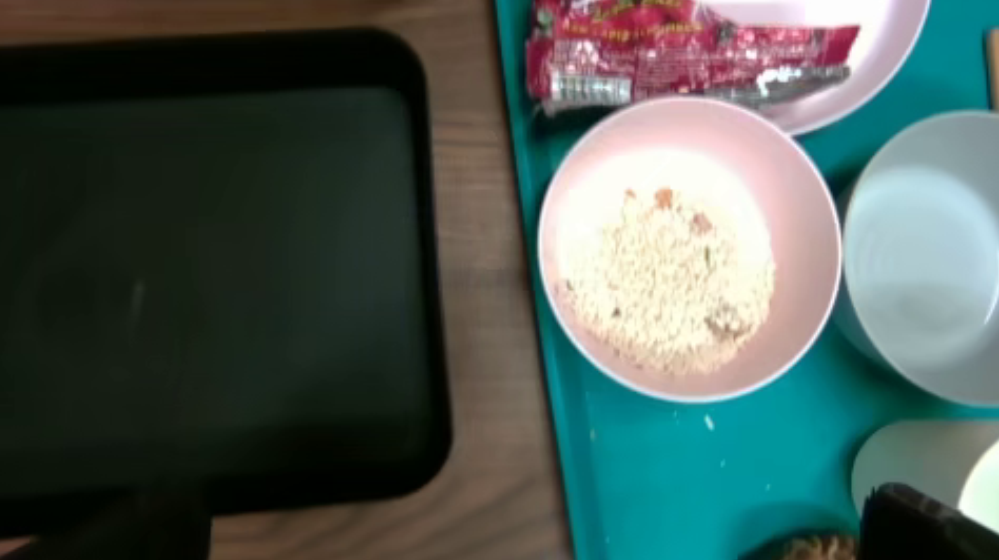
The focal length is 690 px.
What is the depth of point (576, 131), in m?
0.311
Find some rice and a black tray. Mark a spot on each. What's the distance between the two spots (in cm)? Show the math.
Rice: at (669, 278), depth ≈ 29.4 cm
Black tray: at (152, 308), depth ≈ 29.2 cm
Gap across the image ≈ 22.1 cm
Depth gap = 29.4 - 29.2 = 0.2 cm
Straight-line distance = √(gap across the image² + depth gap²) = √(22.1² + 0.2²) = 22.1 cm
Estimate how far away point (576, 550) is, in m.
0.282
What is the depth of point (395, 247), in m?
0.303
